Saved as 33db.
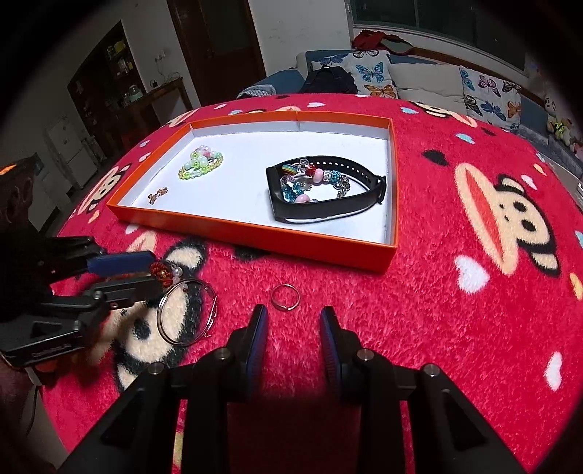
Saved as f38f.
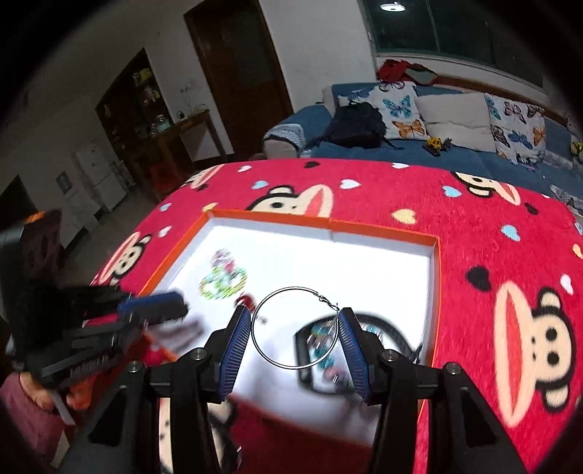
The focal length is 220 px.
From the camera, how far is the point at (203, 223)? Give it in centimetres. 26.9
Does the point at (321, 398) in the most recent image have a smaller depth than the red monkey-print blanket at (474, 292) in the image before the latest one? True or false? False
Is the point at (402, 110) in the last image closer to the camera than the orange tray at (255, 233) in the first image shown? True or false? False
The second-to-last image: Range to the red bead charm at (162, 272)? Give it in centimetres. 13.0
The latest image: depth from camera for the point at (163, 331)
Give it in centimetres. 19.1
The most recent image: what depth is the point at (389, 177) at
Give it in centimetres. 28.5
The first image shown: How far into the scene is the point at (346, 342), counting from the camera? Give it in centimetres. 8.4
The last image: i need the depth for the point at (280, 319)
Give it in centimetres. 17.7
